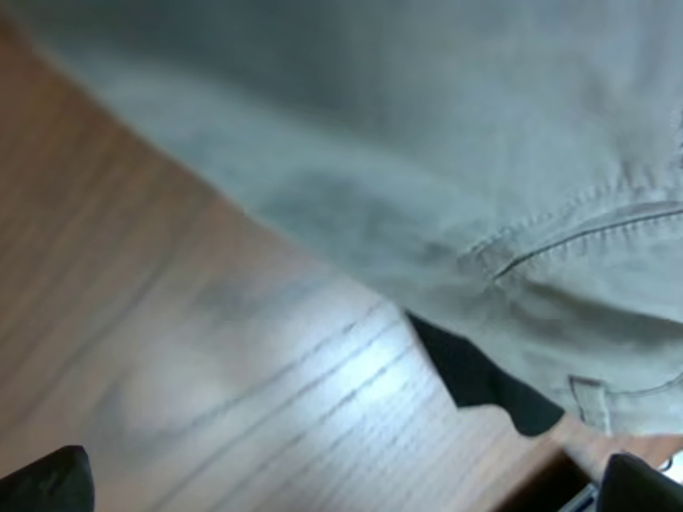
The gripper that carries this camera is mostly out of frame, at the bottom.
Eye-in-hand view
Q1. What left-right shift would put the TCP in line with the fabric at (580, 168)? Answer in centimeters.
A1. 6.6cm right

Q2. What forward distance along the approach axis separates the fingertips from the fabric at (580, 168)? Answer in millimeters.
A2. about 81mm

